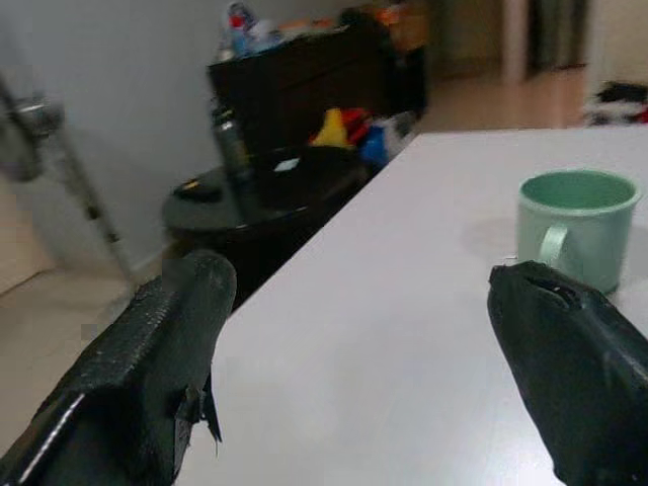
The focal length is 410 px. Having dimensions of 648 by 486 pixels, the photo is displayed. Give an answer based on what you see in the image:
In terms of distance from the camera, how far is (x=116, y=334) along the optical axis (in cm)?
6.3

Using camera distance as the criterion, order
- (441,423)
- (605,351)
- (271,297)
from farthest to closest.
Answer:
1. (271,297)
2. (441,423)
3. (605,351)

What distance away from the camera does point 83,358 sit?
0.198 feet

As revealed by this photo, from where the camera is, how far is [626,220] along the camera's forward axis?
0.303m

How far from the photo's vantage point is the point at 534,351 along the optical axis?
3.20 inches

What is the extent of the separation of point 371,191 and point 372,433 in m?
0.398

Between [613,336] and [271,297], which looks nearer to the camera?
[613,336]

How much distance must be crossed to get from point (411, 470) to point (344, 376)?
0.089 metres

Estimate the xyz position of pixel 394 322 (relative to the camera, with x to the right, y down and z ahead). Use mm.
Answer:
(59, 71, 365)

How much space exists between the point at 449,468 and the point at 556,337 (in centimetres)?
21.0

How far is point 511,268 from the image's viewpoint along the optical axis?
0.091 m

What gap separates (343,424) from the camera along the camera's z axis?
28.4 centimetres

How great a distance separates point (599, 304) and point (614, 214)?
0.278 meters

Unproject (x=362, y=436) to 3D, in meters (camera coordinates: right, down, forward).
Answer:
(0.023, 0.130, 0.274)

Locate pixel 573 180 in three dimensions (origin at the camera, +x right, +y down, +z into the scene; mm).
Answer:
(210, -52, 350)

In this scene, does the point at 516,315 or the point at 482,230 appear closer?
the point at 516,315

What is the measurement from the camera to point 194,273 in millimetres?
80

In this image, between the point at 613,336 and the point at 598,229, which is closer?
the point at 613,336

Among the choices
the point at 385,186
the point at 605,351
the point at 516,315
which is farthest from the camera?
the point at 385,186

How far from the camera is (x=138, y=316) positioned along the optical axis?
0.067m

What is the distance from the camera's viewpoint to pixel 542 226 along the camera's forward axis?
1.042 feet

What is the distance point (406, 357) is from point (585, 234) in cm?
16.3

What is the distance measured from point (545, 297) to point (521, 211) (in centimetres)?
28.3
